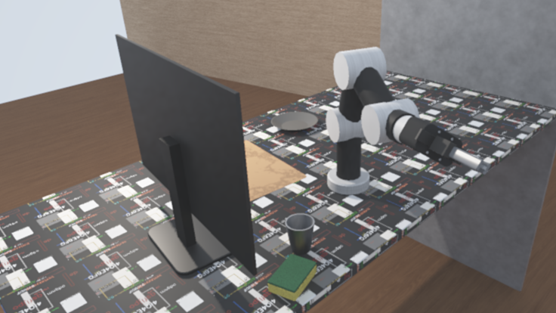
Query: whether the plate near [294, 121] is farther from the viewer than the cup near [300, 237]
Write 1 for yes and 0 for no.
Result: 1
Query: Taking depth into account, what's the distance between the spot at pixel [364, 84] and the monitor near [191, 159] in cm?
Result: 43.5 cm
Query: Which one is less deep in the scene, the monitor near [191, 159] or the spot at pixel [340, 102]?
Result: the monitor near [191, 159]
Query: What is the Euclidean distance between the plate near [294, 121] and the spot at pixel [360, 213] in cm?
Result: 65.4 cm
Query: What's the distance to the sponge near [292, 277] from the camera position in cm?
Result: 97.5 cm
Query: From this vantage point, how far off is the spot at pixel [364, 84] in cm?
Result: 108.0 cm
